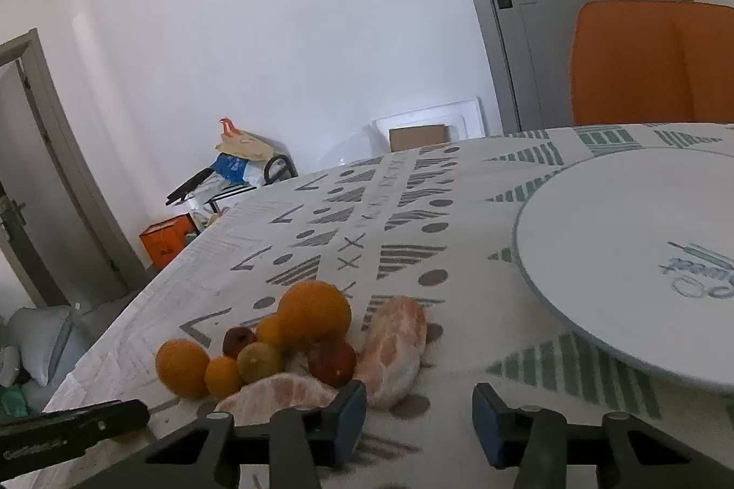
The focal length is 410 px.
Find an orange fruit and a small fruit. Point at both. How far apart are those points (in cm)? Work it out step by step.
Orange fruit: pixel (314, 313), depth: about 20.6 cm
Small fruit: pixel (182, 362), depth: about 20.8 cm
Gap across the image: about 9.1 cm
Depth gap = 20.8 - 20.6 = 0.2 cm
Straight-line distance = sqrt(gap across the image^2 + depth gap^2) = sqrt(9.1^2 + 0.2^2) = 9.1 cm
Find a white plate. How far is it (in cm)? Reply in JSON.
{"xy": [696, 264], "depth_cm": 19.0}
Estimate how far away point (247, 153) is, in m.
1.687
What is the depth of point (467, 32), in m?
1.333
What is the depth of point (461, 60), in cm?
141.3
